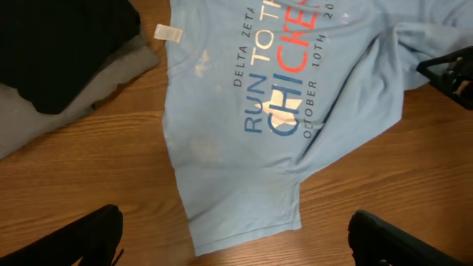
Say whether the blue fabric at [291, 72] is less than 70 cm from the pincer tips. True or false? true
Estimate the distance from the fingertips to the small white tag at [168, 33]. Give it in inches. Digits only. 15.9
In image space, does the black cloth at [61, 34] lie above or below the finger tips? above
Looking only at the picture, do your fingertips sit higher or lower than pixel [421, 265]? higher
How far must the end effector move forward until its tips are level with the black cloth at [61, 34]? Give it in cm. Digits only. 25.7
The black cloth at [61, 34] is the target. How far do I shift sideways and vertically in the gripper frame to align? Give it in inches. left: 8.8; up: 2.1
